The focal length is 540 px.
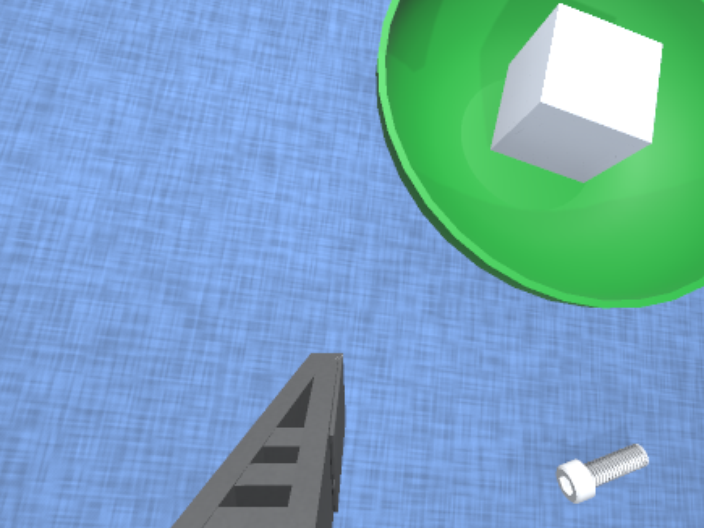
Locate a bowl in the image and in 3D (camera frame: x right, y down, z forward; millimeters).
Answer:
[539, 212], at (93, -26, 263)

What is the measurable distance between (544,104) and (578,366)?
123 mm

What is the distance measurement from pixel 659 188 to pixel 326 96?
0.17 metres

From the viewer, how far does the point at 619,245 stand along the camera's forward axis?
253 mm

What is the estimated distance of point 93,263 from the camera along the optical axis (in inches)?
8.93

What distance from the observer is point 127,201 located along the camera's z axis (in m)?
0.23

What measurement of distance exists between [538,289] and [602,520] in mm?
120

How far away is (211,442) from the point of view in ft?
0.73

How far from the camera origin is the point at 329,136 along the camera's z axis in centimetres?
25.6

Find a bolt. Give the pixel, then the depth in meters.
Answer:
(597,472), 0.235 meters

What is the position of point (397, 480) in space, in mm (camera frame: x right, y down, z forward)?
(19, 88, 231)

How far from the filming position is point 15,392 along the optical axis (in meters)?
0.21

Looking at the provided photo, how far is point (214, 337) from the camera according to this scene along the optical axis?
0.23 m

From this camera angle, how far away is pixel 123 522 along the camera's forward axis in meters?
0.21

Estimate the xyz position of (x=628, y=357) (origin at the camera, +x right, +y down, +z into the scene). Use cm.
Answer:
(13.3, 4.4, 26.0)

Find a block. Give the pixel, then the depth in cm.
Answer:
(578, 96), 21.6 cm
